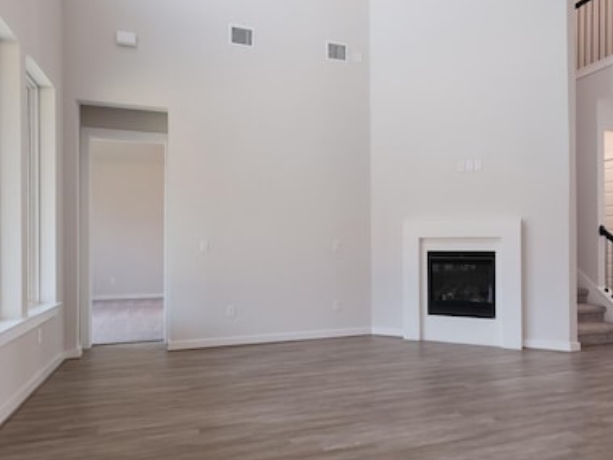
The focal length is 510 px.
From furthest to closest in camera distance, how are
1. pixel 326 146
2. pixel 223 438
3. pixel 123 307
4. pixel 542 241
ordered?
1. pixel 123 307
2. pixel 326 146
3. pixel 542 241
4. pixel 223 438

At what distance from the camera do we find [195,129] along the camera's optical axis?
604cm

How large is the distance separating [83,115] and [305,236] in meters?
2.93

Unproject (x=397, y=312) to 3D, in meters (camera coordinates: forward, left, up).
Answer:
(6.39, -1.17, -1.05)

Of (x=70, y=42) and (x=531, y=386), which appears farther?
(x=70, y=42)

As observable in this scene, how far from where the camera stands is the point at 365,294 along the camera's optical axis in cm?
659

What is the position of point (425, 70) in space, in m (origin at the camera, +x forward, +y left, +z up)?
(6.32, -1.47, 1.95)

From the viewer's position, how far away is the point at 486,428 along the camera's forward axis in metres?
3.04

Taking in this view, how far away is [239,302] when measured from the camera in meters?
6.08

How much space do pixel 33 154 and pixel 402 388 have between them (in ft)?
12.9

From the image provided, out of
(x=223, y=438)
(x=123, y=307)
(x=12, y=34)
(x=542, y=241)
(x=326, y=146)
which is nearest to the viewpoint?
(x=223, y=438)

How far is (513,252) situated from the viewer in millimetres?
5568

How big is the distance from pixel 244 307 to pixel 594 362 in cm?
380

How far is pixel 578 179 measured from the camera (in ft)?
21.2

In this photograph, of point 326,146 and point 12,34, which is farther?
point 326,146

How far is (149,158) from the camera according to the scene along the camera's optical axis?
1168 centimetres

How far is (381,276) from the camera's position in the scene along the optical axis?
655 cm

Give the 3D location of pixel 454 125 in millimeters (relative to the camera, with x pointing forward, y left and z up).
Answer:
(6086, -1772, 1243)

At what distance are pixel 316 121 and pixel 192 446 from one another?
449 centimetres

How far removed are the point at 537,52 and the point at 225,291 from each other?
443cm

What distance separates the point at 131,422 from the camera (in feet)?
11.0

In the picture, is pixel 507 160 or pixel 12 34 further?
pixel 507 160

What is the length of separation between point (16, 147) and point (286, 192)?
304 centimetres
